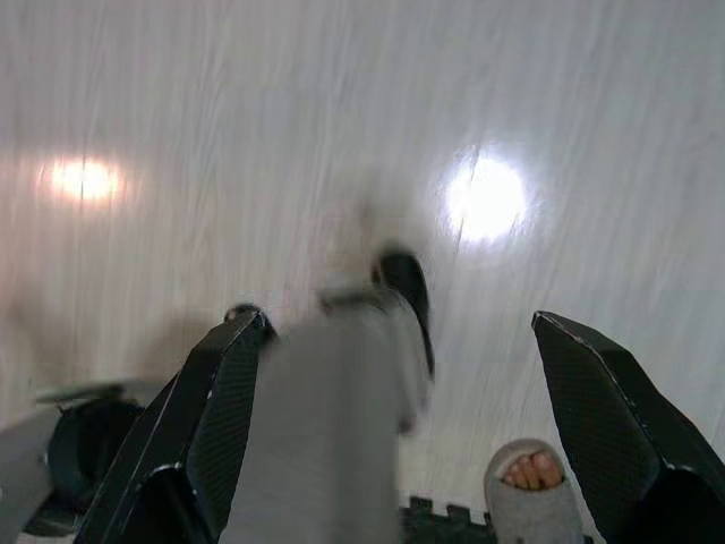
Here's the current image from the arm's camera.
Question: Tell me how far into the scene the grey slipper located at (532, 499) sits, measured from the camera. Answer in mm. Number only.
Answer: 620

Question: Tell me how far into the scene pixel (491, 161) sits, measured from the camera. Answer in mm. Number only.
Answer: 624

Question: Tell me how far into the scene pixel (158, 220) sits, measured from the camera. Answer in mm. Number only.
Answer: 674

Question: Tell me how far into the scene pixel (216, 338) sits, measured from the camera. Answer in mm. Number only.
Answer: 89

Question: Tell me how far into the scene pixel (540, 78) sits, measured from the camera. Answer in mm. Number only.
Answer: 586

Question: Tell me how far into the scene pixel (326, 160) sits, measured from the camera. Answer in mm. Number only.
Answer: 634

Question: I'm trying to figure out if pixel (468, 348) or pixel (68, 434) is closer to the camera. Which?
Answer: pixel (68, 434)

